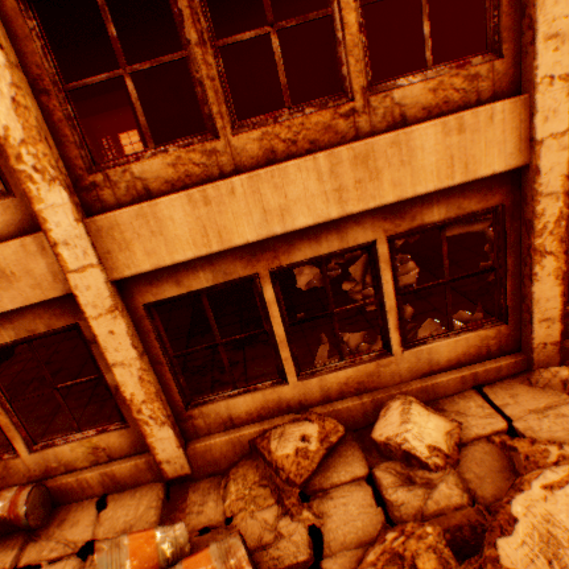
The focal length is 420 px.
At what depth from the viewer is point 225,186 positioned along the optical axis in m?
4.35

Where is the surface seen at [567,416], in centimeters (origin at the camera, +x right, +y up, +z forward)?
(309, -147, 469)

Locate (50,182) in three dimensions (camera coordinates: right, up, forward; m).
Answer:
(-2.25, 0.96, 4.04)

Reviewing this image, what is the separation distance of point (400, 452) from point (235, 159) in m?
3.66

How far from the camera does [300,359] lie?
6.70 metres

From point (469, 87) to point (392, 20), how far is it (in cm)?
804

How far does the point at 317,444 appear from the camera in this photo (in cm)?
501

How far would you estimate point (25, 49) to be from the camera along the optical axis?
385cm

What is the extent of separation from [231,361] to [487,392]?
3.92 metres

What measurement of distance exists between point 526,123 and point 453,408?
327 cm

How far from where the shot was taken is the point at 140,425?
5048mm

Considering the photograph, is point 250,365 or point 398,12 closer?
point 250,365

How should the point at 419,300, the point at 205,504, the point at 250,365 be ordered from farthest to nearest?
the point at 419,300 → the point at 250,365 → the point at 205,504

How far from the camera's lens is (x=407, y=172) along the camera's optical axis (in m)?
4.56

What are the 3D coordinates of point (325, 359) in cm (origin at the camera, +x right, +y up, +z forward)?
(62, -119, 654)

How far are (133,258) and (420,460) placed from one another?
379 cm

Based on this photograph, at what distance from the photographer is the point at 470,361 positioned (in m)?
5.62

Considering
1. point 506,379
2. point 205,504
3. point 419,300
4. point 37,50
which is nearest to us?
point 37,50

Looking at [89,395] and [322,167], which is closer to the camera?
[322,167]

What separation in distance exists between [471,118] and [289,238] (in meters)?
2.16

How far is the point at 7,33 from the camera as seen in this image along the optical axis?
3795 millimetres

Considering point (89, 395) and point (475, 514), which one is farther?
point (89, 395)

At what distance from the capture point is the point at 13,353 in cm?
996
